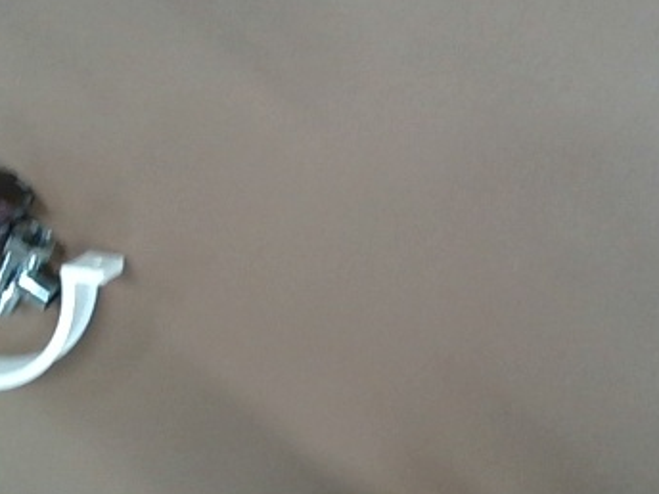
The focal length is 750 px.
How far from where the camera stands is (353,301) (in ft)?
1.303

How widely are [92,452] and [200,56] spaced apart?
0.876ft

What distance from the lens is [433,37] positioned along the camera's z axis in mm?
340

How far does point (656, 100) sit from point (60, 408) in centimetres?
38.5

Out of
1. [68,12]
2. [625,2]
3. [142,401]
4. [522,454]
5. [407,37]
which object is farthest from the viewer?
[142,401]

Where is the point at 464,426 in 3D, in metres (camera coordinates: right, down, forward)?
(0.075, 0.100, 0.409)

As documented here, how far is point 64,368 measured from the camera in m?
0.457

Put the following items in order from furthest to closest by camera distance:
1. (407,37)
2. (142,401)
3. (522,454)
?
(142,401) > (522,454) > (407,37)

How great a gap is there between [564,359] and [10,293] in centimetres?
30.8

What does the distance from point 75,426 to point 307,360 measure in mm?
168

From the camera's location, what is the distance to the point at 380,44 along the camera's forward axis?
347 millimetres

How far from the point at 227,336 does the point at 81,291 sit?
84 millimetres

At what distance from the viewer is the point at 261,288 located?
1.334 feet

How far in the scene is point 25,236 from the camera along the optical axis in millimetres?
415

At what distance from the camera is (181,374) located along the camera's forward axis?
1.441ft

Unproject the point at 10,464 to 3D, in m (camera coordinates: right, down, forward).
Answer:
(-0.215, 0.147, 0.497)

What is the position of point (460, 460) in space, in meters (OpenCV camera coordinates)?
(0.074, 0.121, 0.417)

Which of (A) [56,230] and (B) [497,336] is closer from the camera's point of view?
(B) [497,336]

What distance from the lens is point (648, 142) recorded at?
33.5 cm

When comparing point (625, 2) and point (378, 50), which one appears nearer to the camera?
point (625, 2)

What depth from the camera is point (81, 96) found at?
0.390 metres

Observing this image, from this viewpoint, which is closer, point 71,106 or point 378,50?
point 378,50

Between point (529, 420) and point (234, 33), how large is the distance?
25.3 cm
